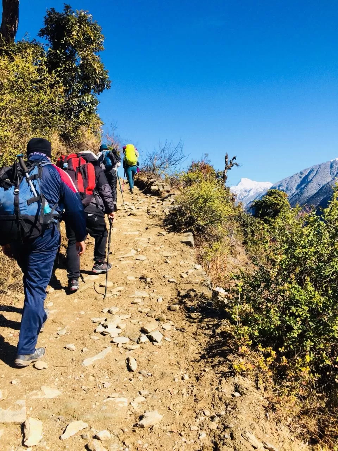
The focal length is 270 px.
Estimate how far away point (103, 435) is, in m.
1.94
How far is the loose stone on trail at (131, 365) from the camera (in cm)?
269.3
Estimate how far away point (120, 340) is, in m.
3.06
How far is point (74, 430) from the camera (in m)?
1.98
